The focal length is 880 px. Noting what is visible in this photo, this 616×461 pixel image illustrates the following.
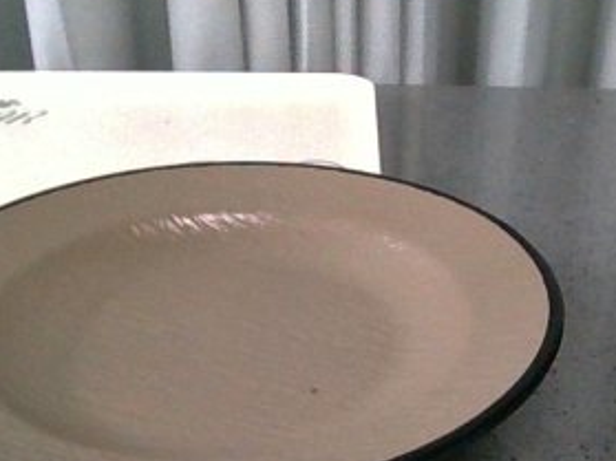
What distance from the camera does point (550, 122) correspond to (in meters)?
0.634

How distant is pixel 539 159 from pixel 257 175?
0.242 metres

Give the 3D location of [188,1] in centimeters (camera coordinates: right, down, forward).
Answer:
(-9.3, -18.0, 72.6)

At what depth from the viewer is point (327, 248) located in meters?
0.372

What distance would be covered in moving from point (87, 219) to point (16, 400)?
4.07 inches

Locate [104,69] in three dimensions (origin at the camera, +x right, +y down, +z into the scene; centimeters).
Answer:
(-16.8, -13.2, 75.8)

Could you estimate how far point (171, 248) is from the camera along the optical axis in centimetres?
37.5

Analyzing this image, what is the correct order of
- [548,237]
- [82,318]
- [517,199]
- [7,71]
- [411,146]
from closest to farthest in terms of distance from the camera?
1. [82,318]
2. [548,237]
3. [517,199]
4. [411,146]
5. [7,71]

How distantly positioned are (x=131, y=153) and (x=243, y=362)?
0.290 m

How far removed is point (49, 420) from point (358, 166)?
0.990ft

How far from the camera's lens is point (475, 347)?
0.281m

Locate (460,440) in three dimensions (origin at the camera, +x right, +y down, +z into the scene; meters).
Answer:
(0.040, 0.055, 0.223)

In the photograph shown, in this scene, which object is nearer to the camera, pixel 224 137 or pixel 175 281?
pixel 175 281

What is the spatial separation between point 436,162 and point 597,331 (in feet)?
0.726

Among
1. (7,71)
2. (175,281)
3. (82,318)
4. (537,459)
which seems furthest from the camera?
(7,71)

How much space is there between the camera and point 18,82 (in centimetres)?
72.6

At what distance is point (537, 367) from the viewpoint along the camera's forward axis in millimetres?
250

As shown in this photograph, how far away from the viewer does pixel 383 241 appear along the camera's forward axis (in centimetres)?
36.2

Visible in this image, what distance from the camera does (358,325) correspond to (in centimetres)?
33.2

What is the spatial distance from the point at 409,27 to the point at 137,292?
0.424 meters

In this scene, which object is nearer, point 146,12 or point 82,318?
point 82,318

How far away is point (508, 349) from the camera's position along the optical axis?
268mm

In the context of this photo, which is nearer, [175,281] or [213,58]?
[175,281]
